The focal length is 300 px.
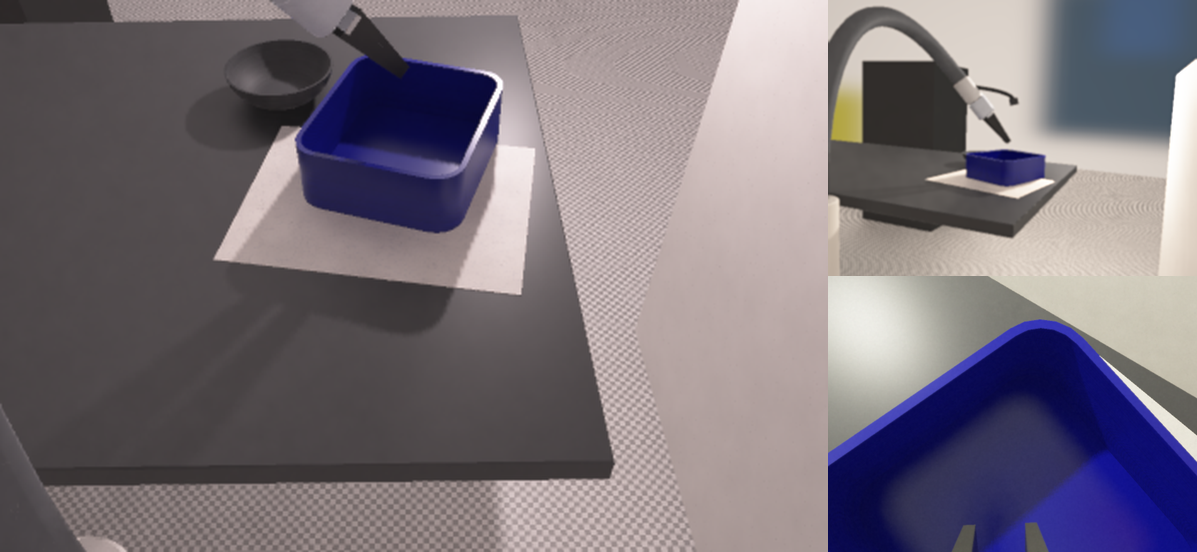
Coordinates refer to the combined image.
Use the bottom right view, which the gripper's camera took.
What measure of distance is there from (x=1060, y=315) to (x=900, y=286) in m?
0.615

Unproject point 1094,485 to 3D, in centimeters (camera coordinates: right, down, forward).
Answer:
(6.3, 5.5, 22.5)

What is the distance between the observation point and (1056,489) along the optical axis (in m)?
0.222

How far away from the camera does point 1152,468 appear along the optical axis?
0.637 ft

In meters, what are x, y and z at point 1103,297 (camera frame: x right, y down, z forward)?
(0.206, -0.263, 0.679)

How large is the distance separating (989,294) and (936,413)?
13.5 cm

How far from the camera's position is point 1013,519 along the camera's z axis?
21.4cm

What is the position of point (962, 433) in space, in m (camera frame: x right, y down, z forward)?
(-0.039, 0.015, 0.229)

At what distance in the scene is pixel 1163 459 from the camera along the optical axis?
17.7 cm

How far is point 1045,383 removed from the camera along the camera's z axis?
0.245m

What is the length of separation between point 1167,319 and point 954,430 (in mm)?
588

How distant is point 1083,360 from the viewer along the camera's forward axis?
0.597ft

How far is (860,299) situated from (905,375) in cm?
8.2

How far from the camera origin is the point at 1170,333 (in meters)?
0.659

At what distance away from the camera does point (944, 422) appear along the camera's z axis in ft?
0.711

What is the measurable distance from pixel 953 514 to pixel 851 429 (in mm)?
103

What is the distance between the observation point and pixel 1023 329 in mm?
178
